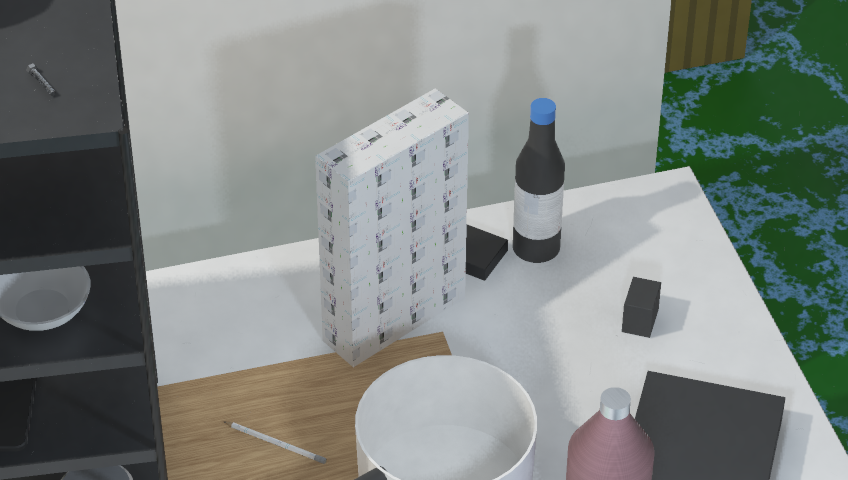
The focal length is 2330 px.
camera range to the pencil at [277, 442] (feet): 8.8
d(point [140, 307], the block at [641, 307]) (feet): 2.4
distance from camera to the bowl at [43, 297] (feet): 7.9
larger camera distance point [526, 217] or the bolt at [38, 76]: point [526, 217]
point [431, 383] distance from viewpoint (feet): 8.7
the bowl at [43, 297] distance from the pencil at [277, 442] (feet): 1.3
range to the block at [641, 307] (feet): 9.1
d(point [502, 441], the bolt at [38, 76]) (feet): 2.5
